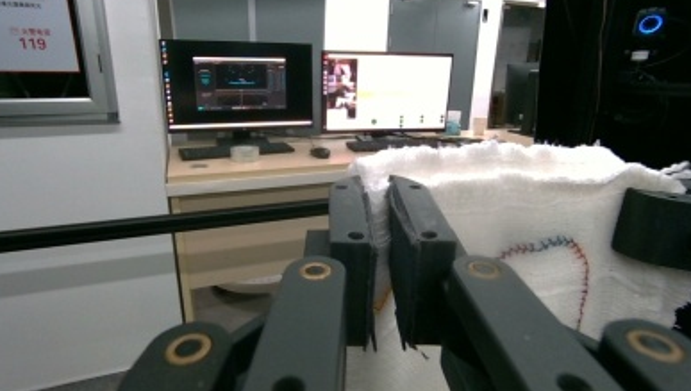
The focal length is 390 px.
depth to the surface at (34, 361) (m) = 1.16
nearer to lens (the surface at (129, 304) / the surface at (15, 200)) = surface at (15, 200)
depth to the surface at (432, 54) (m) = 1.72
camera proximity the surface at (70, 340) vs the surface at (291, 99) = surface at (70, 340)
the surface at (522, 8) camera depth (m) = 5.18
